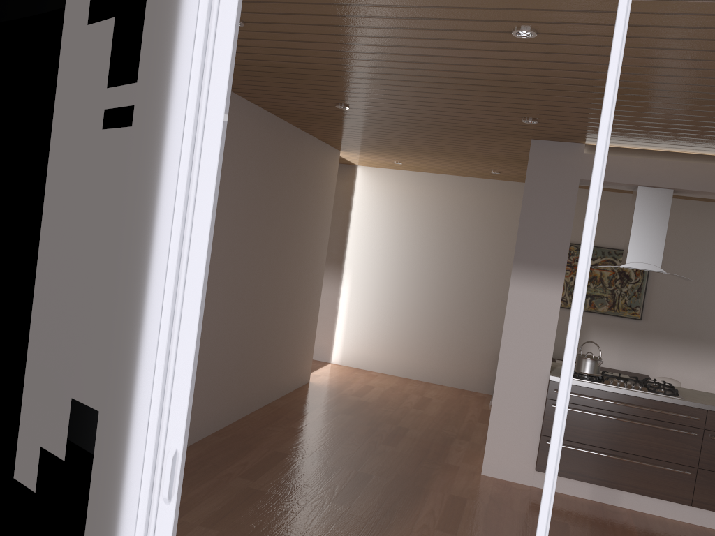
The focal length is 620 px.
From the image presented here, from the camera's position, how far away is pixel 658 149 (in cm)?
456

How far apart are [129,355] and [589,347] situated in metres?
6.67

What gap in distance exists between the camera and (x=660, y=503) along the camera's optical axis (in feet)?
15.1

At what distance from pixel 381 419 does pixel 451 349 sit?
2121 mm

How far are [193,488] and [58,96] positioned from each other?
9.43 feet

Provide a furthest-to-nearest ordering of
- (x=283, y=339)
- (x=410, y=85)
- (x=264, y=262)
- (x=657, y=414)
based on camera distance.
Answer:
(x=283, y=339) → (x=264, y=262) → (x=657, y=414) → (x=410, y=85)

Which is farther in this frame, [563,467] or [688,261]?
[688,261]

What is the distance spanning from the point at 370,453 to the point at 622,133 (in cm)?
312

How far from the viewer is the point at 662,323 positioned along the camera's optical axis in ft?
23.9

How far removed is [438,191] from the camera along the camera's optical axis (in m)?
8.00

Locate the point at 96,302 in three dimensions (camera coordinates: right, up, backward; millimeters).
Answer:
(-801, -106, -1896)

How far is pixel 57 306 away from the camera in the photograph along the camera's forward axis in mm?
1936

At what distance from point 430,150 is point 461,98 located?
2.29 m

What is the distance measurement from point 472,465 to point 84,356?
3.96 meters

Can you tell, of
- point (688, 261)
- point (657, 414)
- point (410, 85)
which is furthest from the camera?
point (688, 261)

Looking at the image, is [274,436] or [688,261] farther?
[688,261]

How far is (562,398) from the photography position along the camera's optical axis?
1545mm

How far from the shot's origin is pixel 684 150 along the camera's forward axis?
4.48m

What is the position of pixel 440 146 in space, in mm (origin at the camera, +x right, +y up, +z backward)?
(784, 1138, -5815)

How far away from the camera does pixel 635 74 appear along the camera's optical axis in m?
2.92

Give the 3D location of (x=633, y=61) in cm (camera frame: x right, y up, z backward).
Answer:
(122, 92, -274)

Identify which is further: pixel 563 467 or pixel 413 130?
pixel 413 130

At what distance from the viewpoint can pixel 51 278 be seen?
194cm
